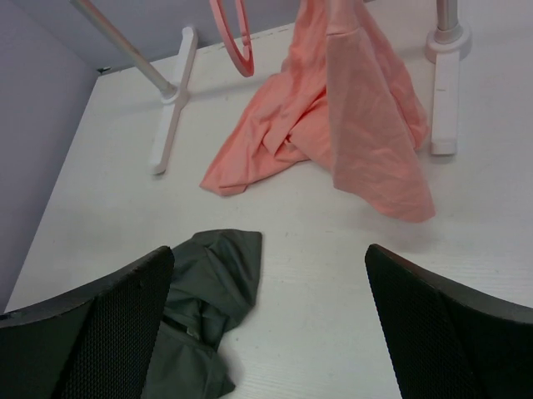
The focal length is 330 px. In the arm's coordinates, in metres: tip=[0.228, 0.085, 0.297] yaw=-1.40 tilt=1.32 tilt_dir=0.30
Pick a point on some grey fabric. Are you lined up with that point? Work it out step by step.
Grey fabric: at (215, 278)
Where the gripper would land if lowered vertically: (379, 307)
Gap right in the image ≈ -0.210 m
Gap up in the image ≈ 0.045 m
Image right, in the arm's axes = (cos(yaw), sin(yaw)) = (cos(-1.40), sin(-1.40)) = (0.170, -0.985)
Image up, in the arm's axes = (-sin(yaw), cos(yaw)) = (0.985, 0.170)
Move = gap right · image right + gap up · image up = -0.210 · (0.170, -0.985) + 0.045 · (0.985, 0.170) = (0.009, 0.214) m
Target = tip + move = (0.228, 0.085) + (0.009, 0.214) = (0.237, 0.299) m
Length of the move = √(0.009² + 0.214²) = 0.214 m
Lined up (within 0.02 m)? 0.214 ≥ 0.02, so no
